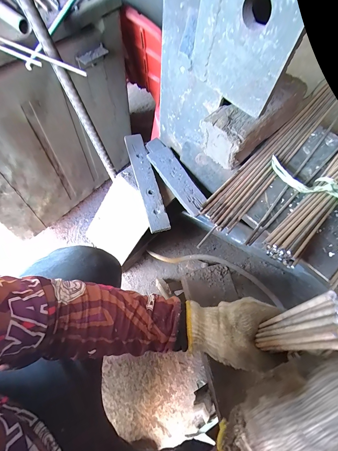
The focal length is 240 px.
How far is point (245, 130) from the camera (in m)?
0.44
